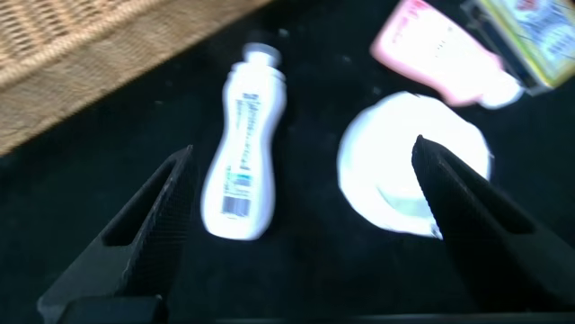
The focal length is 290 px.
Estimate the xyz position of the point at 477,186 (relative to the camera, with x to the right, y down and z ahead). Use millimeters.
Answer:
(61, 8, 90)

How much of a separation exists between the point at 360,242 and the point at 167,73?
204mm

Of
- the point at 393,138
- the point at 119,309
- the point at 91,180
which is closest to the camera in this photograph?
the point at 119,309

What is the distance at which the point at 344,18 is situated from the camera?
24.2cm

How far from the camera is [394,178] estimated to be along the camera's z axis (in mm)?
202

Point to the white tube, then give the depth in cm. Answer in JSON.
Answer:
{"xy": [243, 153], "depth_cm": 19.6}

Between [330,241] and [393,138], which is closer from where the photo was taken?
[393,138]

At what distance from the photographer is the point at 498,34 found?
236mm

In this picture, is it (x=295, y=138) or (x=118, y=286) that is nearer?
(x=118, y=286)

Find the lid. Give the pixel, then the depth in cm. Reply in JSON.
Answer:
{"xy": [404, 166], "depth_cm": 20.2}

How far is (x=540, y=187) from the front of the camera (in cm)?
23.8

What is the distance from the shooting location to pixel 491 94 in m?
0.22

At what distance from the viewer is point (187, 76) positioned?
23.3 cm

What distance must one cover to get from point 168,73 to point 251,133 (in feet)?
0.31

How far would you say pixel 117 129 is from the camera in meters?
0.23

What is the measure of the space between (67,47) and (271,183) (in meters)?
0.15

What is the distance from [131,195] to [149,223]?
15.0 centimetres

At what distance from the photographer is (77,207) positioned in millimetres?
220

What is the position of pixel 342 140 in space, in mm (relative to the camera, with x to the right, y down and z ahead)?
(49, -16, 234)
